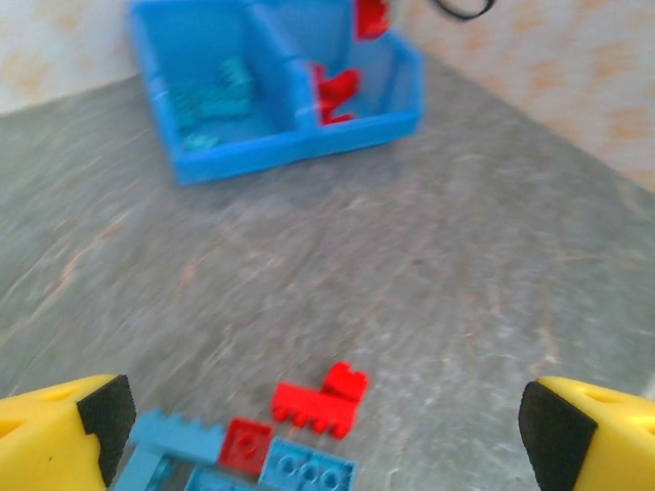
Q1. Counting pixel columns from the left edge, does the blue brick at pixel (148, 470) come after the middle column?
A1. no

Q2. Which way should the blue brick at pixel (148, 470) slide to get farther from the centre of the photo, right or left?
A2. left

